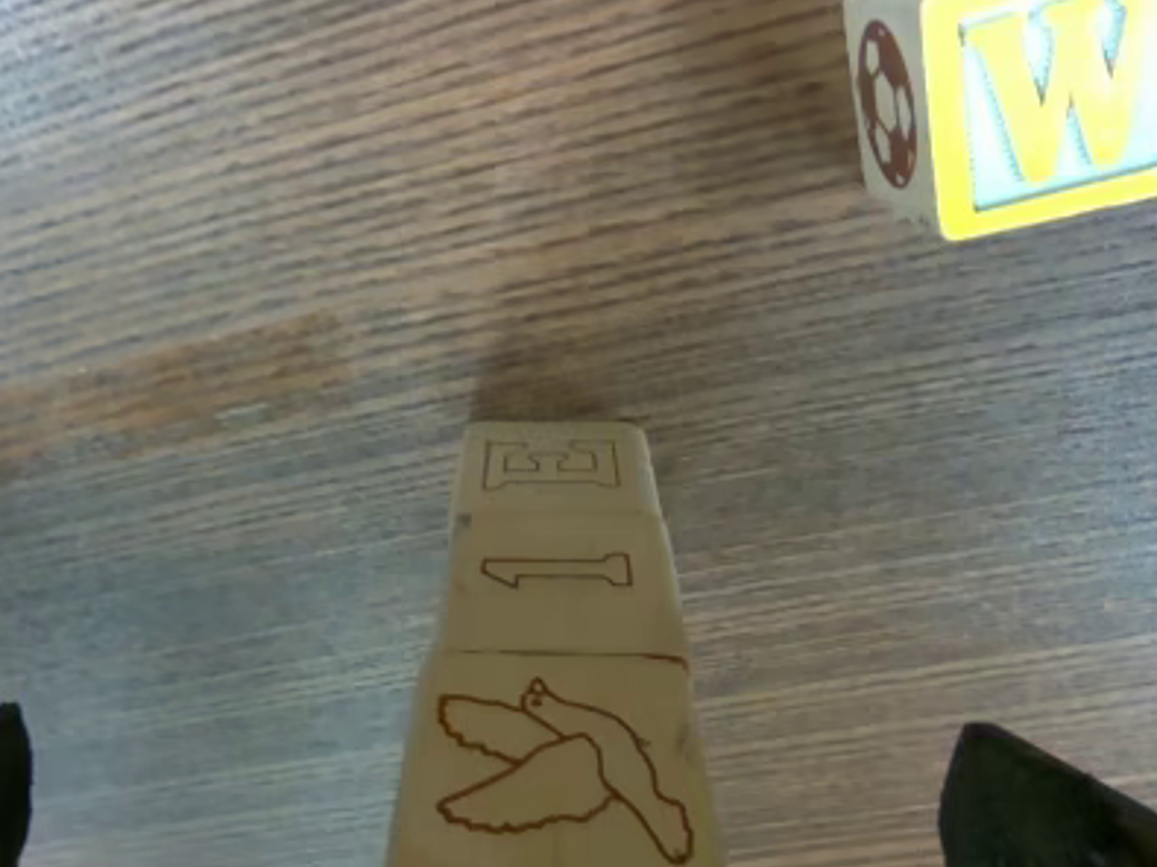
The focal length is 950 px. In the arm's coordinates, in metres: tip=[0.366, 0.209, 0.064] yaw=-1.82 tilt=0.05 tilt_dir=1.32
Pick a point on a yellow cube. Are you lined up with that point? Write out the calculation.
Yellow cube: pixel (1032, 42)
Spot straight below the gripper: (483, 768)
Gap right in the image ≈ 0.059 m
Gap up in the image ≈ 0.065 m
Image right, in the arm's axes = (cos(yaw), sin(yaw)) = (cos(-1.82), sin(-1.82)) = (-0.247, -0.969)
Image up, in the arm's axes = (-sin(yaw), cos(yaw)) = (0.969, -0.247)
Move = gap right × image right + gap up × image up = 0.059 × (-0.247, -0.969) + 0.065 × (0.969, -0.247) = (0.048, -0.073) m
Target = tip + move = (0.366, 0.209) + (0.048, -0.073) = (0.414, 0.136) m
Distance to move = √(0.048² + (-0.073)²) = 0.087 m
Lined up (within 0.02 m)? 0.087 ≥ 0.02, so no
